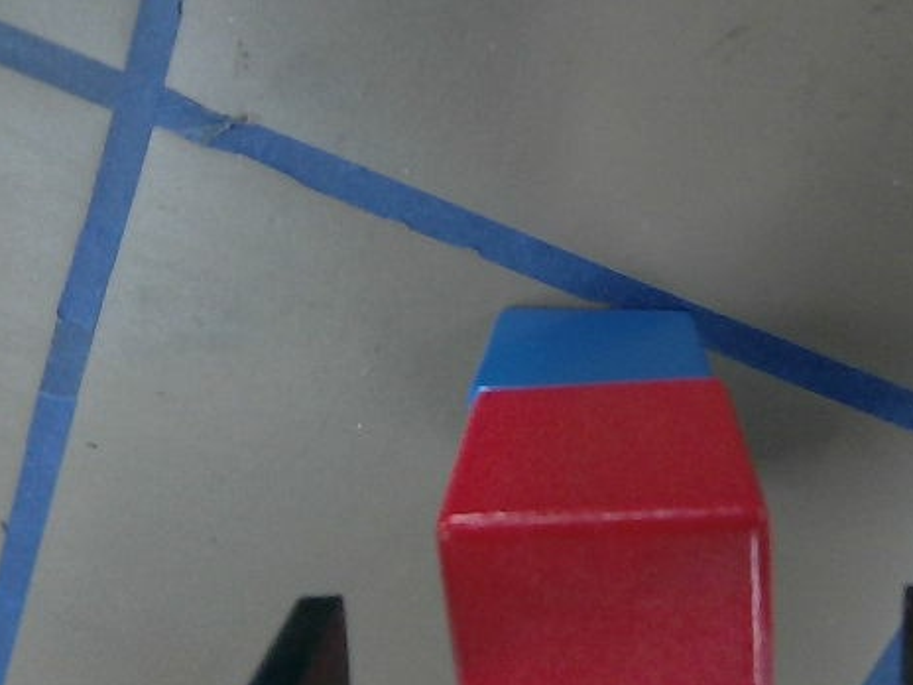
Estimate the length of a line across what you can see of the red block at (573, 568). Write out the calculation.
Physical size ≈ 4.9 cm
Edge pixels: (444, 570), (768, 566)
Size in pixels = √((768 - 444)² + (570 - 566)²) = 324 px
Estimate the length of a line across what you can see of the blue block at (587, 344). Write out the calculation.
Physical size ≈ 4.8 cm
Edge pixels: (486, 355), (696, 334)
Size in pixels = √((696 - 486)² + (355 - 334)²) = 211 px
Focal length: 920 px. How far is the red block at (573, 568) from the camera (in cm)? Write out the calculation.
Distance from the camera = focal length · physical size / size in pixels = 920 · 4.9 / 324 = 13.9 cm
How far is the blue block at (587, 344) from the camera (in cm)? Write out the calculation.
Distance from the camera = focal length · physical size / size in pixels = 920 · 4.8 / 211 = 20.9 cm
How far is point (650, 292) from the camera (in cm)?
22.4
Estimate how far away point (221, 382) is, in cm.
23.8
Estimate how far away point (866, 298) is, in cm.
22.2
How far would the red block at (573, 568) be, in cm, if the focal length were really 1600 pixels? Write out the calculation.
Distance from the camera = focal length · physical size / size in pixels = 1600 · 4.9 / 324 = 24.2 cm
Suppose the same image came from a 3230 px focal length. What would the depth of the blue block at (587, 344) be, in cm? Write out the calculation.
Distance from the camera = focal length · physical size / size in pixels = 3230 · 4.8 / 211 = 73.5 cm
